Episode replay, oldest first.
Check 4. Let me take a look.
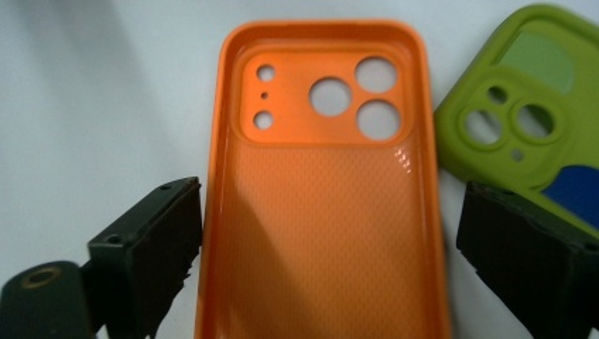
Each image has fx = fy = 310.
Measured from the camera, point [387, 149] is 10.1cm away.
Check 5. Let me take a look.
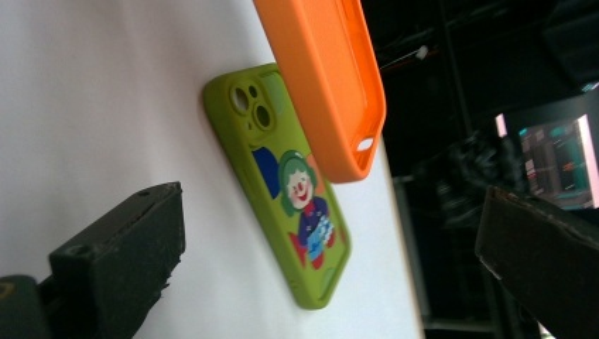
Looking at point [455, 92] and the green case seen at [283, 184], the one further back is point [455, 92].
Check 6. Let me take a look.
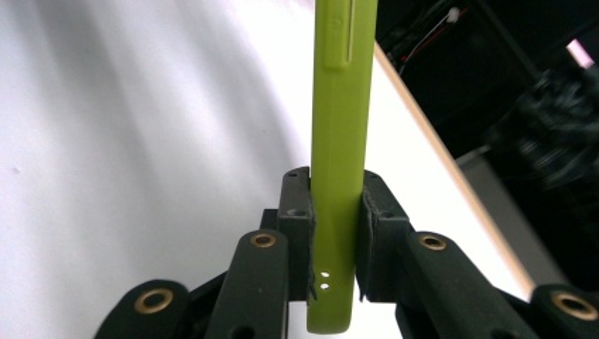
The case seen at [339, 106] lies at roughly 7.7cm from the camera.
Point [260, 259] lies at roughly 6.3cm from the camera.
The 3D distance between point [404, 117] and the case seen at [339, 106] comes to 32.4cm.
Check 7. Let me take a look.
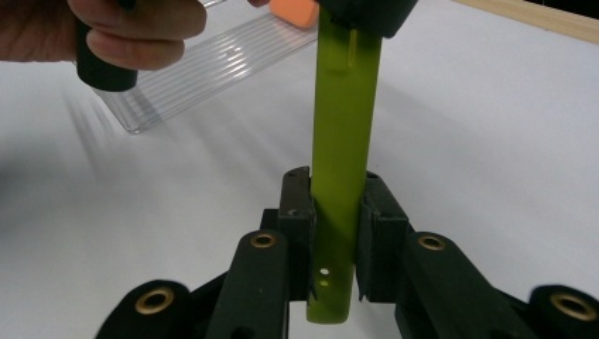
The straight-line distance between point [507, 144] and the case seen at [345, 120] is 19.1cm.
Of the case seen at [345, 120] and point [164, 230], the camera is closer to the case seen at [345, 120].
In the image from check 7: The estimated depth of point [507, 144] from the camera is 21.2cm.
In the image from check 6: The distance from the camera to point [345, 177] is 8.2cm.
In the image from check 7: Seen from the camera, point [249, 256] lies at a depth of 6.5cm.
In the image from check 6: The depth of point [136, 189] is 13.8cm.
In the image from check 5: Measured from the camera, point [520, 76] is 116.6cm away.
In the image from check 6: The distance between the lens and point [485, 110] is 125.0cm.
